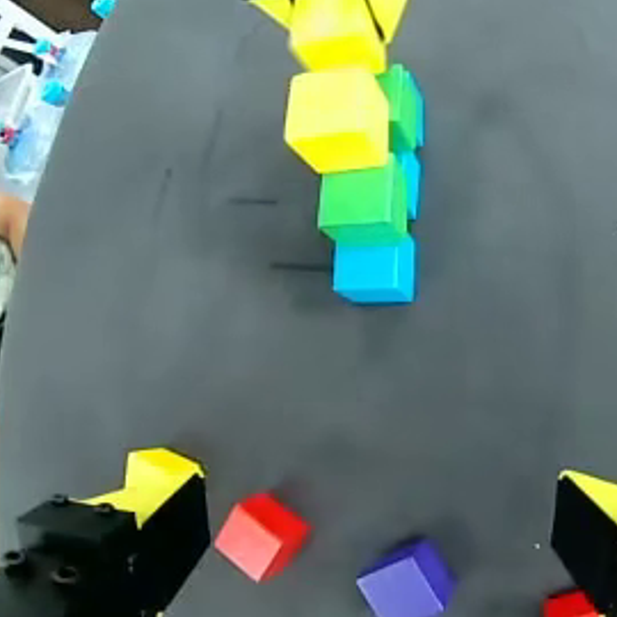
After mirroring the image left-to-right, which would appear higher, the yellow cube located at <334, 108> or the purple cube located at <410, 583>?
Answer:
the yellow cube
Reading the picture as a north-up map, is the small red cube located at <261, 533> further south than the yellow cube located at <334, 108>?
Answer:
yes
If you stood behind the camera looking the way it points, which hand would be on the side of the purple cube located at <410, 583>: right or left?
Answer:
right
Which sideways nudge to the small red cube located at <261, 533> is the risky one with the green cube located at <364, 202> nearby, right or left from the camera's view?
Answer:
right
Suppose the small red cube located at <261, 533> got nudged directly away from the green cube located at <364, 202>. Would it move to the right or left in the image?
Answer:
left
